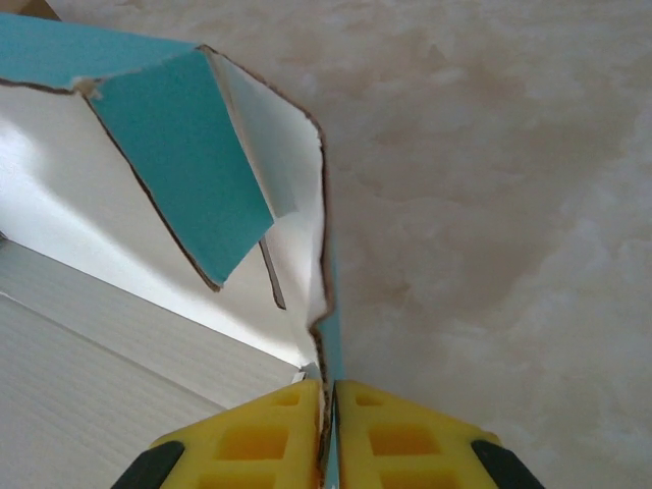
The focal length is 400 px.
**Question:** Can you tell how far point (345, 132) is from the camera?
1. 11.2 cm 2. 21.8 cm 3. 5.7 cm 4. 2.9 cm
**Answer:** 2. 21.8 cm

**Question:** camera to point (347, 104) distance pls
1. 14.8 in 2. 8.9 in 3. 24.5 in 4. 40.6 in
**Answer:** 2. 8.9 in

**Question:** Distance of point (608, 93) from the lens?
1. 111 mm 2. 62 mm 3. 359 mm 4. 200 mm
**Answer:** 4. 200 mm

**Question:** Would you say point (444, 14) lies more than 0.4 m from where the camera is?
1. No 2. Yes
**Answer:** 1. No

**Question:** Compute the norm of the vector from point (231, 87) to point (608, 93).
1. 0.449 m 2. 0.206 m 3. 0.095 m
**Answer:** 2. 0.206 m

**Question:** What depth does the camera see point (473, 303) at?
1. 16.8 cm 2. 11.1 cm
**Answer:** 1. 16.8 cm

